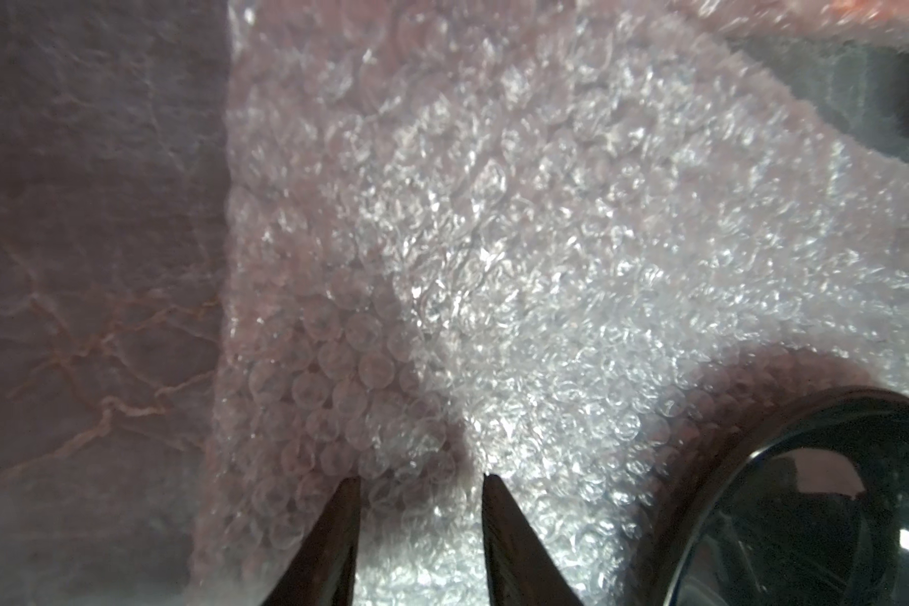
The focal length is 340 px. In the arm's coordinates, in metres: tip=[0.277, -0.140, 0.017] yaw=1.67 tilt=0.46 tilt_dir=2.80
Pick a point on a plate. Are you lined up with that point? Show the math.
Plate: pixel (778, 498)
Where the gripper would land: (416, 477)
Gap right in the image ~ 0.135 m
Gap up in the image ~ -0.019 m
Image right, in the arm's axes = (cos(yaw), sin(yaw)) = (cos(1.67), sin(1.67)) = (-0.099, 0.995)
Image up, in the arm's axes = (-sin(yaw), cos(yaw)) = (-0.995, -0.099)
Move = gap right * image right + gap up * image up = 0.135 * (-0.099, 0.995) + (-0.019) * (-0.995, -0.099) = (0.006, 0.136) m
Target = tip + move = (0.277, -0.140) + (0.006, 0.136) = (0.283, -0.004) m
Distance to move = sqrt(0.006**2 + 0.136**2) = 0.136 m
Lined up (within 0.02 m)? 0.136 >= 0.02, so no
